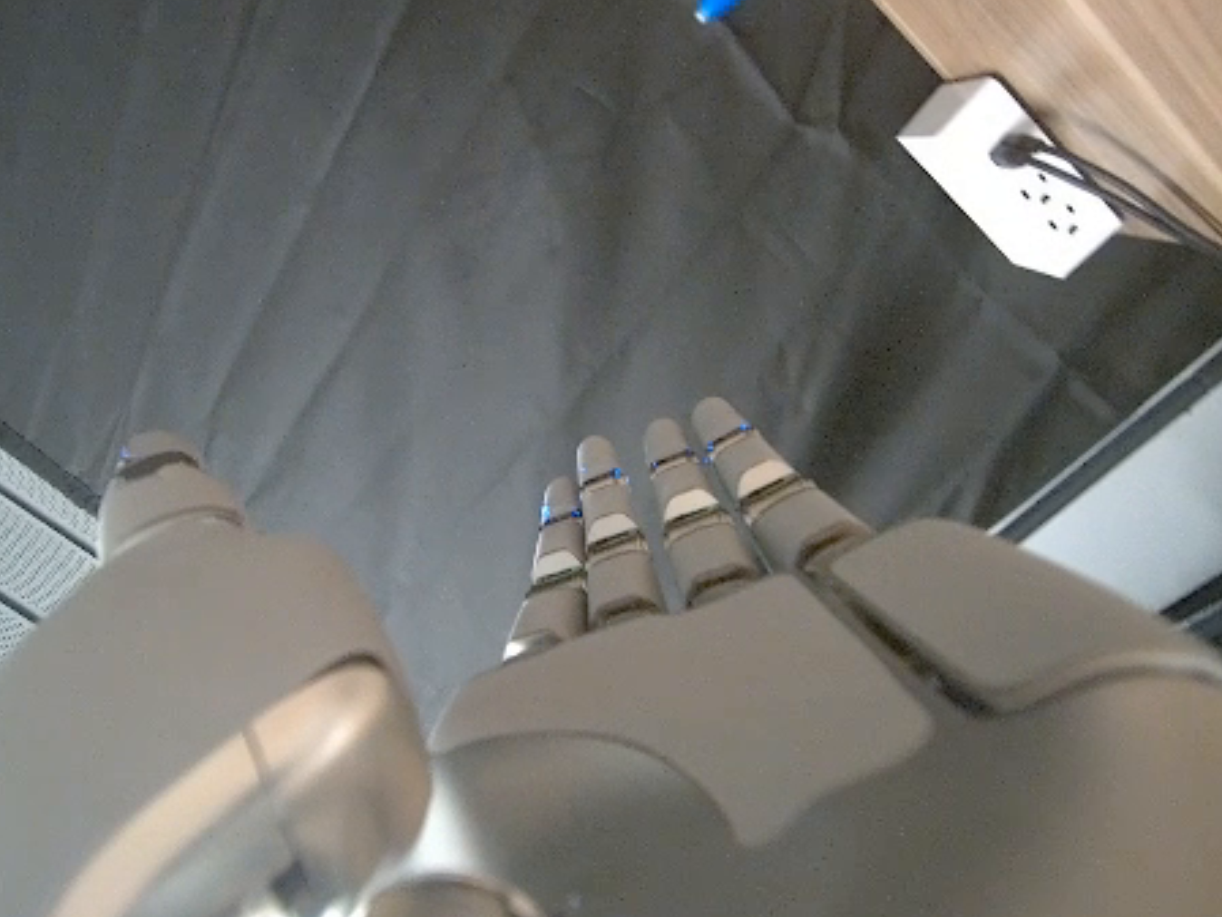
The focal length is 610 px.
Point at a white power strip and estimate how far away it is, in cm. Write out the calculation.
Position in the image: (1013, 175)
Edge pixels: (934, 94), (1083, 261)
Size in pixels = sqrt((1083 - 934)^2 + (261 - 94)^2) = 224 px
Actual size: about 15.2 cm
Depth = focal length * actual size / size in pixels = 610 * 15.2 / 224 = 41.4 cm
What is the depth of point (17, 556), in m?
1.286
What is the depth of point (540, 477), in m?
0.623
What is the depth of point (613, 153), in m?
0.500
